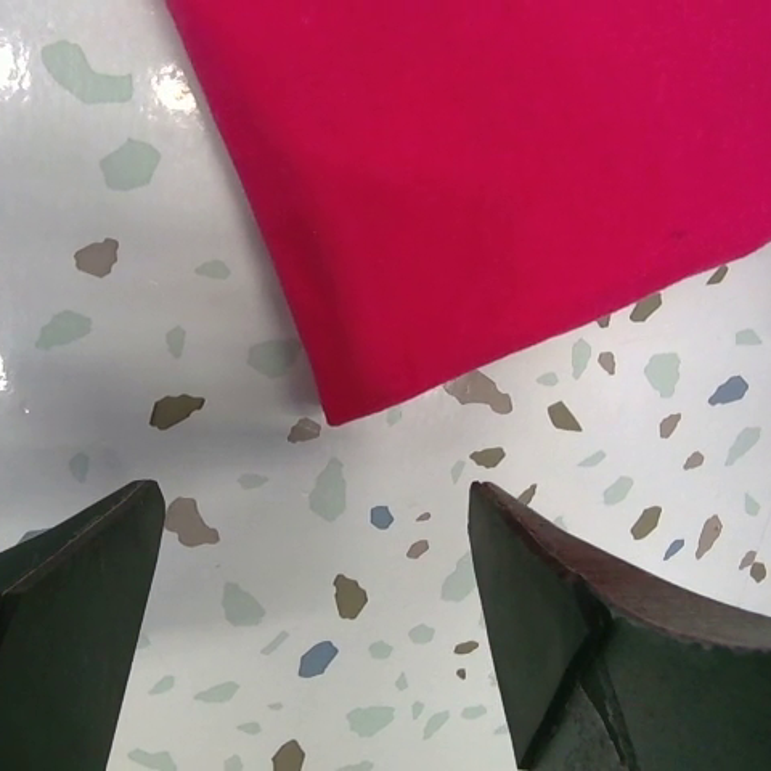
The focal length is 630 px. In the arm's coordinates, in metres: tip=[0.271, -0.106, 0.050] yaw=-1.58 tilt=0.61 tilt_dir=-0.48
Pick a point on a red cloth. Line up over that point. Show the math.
Red cloth: pixel (477, 175)
Going straight down, the gripper lands at: (276, 435)
Gap right in the picture ≈ 0.052 m
Gap up in the picture ≈ 0.072 m
Picture right, in the arm's axes = (cos(yaw), sin(yaw)) = (cos(-1.58), sin(-1.58)) = (-0.009, -1.000)
Picture up, in the arm's axes = (-sin(yaw), cos(yaw)) = (1.000, -0.009)
Move = gap right * picture right + gap up * picture up = 0.052 * (-0.009, -1.000) + 0.072 * (1.000, -0.009) = (0.072, -0.053) m
New position = tip + move = (0.271, -0.106) + (0.072, -0.053) = (0.343, -0.159) m
Length of the move = sqrt(0.072^2 + (-0.053)^2) = 0.089 m
Lined up to begin with (within 0.02 m)? 0.089 >= 0.02, so no
